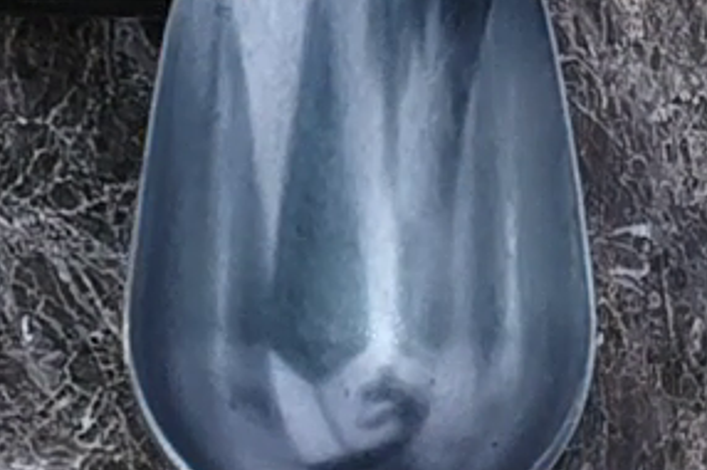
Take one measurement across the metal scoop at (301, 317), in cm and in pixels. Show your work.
Real size: about 6.0 cm
Endpoints: (129, 306), (591, 337)
Apparent size = sqrt((591 - 129)^2 + (337 - 306)^2) = 463 px
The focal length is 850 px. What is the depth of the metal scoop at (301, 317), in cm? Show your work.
Depth = focal length * real size / apparent size = 850 * 6.0 / 463 = 11.0 cm
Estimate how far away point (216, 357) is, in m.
0.109
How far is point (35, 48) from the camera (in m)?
0.213
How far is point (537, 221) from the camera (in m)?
0.118
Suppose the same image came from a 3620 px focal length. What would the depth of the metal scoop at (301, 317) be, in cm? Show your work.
Depth = focal length * real size / apparent size = 3620 * 6.0 / 463 = 46.9 cm
